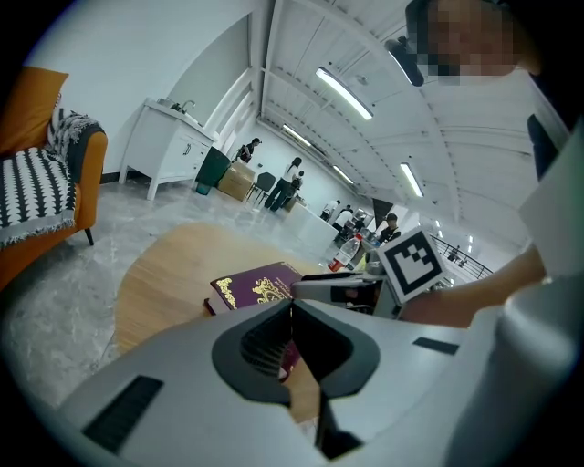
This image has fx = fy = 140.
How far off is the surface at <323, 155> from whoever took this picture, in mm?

4684 mm.

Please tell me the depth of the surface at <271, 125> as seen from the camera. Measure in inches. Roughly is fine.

174 in.

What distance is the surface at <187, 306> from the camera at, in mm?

158 mm.

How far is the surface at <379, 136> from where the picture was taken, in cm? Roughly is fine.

242 cm.

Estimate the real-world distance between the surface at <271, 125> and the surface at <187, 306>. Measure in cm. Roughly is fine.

599 cm.

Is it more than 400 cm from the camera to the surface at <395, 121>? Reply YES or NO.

NO.

